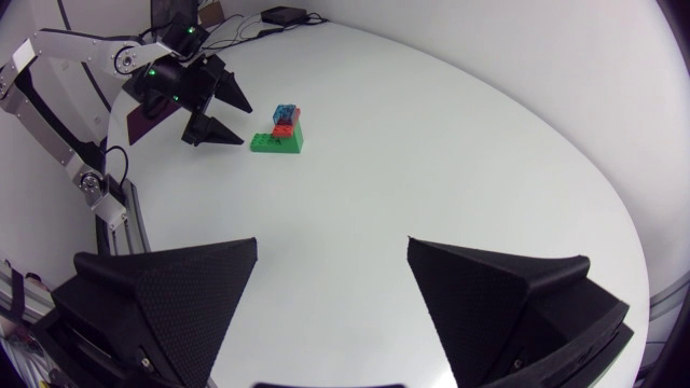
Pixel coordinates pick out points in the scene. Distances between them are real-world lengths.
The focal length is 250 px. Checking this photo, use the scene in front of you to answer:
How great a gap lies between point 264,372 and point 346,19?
107.9 centimetres

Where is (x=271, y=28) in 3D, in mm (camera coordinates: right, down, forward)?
(-288, -681, 914)

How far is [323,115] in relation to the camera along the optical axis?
49.5cm

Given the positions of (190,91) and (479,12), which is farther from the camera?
(479,12)

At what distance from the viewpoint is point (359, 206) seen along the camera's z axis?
365 mm

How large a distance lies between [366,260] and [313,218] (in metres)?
0.099

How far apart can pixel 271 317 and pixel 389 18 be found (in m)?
0.886

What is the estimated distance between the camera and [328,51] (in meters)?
0.694

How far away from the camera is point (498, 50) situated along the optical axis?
48.6 cm

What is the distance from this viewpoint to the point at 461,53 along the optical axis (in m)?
0.586

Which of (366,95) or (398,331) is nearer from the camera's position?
(398,331)

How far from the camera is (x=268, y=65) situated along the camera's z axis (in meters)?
0.669

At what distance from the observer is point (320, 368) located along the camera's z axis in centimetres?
23.3

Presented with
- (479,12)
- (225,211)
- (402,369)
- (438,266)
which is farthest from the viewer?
(479,12)

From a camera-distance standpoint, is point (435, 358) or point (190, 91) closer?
point (435, 358)

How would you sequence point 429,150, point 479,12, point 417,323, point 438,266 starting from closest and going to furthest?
point 438,266
point 417,323
point 429,150
point 479,12

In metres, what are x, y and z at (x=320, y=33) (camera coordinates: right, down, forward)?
(-0.057, -0.554, 0.802)

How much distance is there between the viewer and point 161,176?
435 mm

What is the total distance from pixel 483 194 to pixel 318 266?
289mm

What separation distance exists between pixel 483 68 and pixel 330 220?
61.4cm

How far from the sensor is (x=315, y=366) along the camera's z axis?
9.20 inches

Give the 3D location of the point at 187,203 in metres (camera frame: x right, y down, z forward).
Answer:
(-0.271, 0.040, 0.389)

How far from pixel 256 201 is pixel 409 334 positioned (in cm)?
30.0
